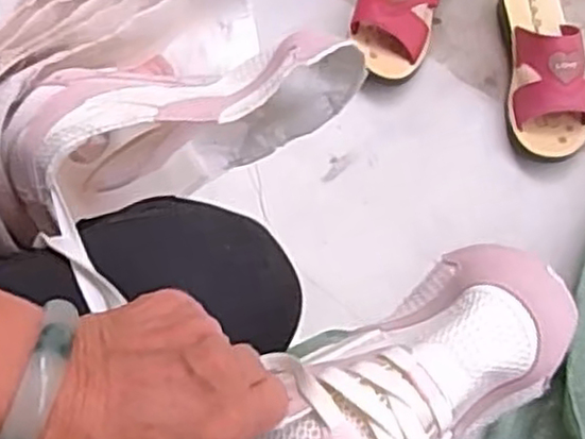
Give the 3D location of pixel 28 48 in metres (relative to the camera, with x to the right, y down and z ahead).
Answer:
(-0.168, -0.109, 0.501)

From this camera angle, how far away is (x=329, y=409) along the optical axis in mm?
357

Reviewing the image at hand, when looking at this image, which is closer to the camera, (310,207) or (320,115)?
(320,115)

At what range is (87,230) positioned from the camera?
1.462 feet

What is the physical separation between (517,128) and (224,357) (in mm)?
569

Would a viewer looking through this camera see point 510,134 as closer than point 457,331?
No

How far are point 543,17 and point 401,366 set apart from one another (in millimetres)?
600

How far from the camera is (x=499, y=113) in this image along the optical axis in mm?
829

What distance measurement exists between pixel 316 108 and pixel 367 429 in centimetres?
24.6

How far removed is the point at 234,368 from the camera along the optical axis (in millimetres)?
314

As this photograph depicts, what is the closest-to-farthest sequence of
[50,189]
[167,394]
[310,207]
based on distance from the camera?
[167,394]
[50,189]
[310,207]

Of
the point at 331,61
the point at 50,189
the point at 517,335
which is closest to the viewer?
the point at 517,335

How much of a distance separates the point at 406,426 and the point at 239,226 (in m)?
0.15

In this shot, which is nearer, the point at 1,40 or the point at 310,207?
the point at 1,40

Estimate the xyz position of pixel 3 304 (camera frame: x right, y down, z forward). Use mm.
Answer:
(-107, 31, 295)

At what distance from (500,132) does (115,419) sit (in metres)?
0.62

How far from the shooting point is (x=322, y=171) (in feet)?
2.64

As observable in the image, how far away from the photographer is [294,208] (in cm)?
79.6

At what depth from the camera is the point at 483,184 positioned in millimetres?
795

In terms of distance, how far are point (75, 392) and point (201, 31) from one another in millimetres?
353

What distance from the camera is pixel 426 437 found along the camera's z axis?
1.175 feet

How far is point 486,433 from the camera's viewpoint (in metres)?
0.69

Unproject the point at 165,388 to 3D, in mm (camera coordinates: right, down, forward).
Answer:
(-47, 63, 296)
